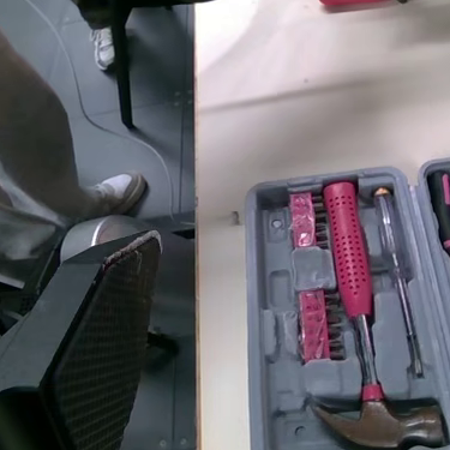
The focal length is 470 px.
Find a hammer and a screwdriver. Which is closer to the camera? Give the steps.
Hammer: pixel (378, 431), depth ~ 26.3 cm
Screwdriver: pixel (384, 201), depth ~ 34.0 cm
Depths: 26.3 < 34.0
Closer to the camera: hammer
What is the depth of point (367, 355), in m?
0.29
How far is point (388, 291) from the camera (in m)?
0.31
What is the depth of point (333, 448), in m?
0.27
